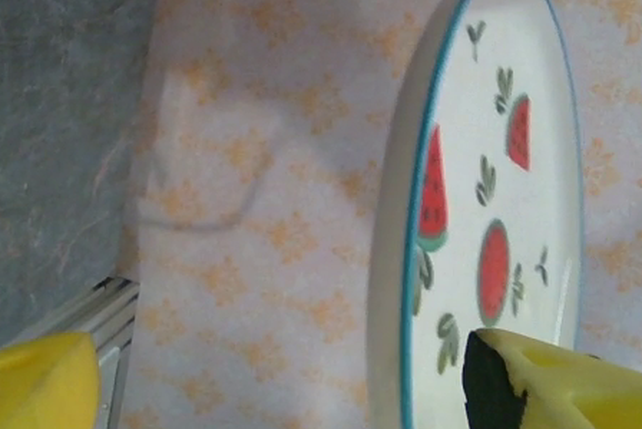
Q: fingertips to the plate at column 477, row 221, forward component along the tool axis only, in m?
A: 0.095 m
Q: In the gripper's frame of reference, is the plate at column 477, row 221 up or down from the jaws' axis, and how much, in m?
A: down 0.034 m
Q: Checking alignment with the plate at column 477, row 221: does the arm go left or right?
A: right
